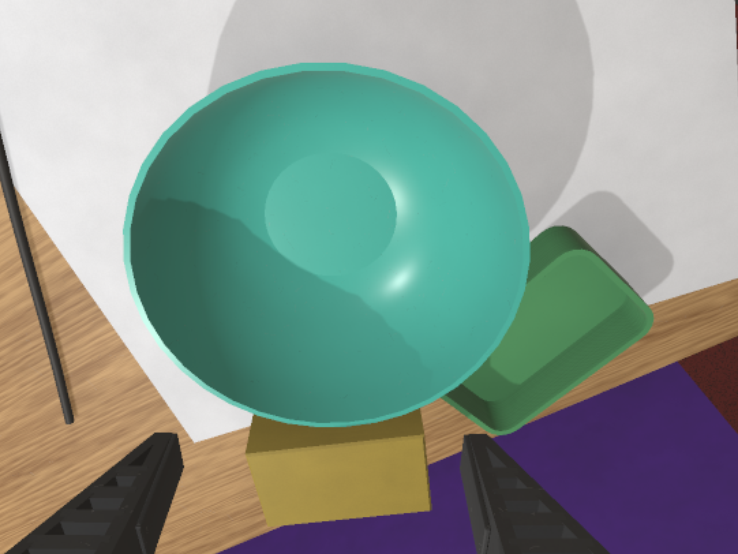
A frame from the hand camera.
- In terms of depth, which comes first from the camera: the block at (338, 470) or the tray at (554, 334)?
- the block
- how far past the bowl at (326, 244) is the spot at (580, 397), depth-wise
I need it in centimetres.
- around 6.8 cm
- Depth estimate for the spot at (71, 300), please. I need it in centimetres.
- around 35.1 cm
- Depth to the spot at (670, 502), please. I need it in centimetres.
- around 62.9 cm
- is the spot at (669, 453) nearer to camera compared to the spot at (116, 119)
Write 1 for yes and 0 for no.
- 0
- Looking at this photo, what's the depth of the spot at (373, 122) in centimetres?
- around 29.1 cm
- Where along the depth axis is the spot at (617, 288), counting from the camera in centimetres?
- around 35.6 cm
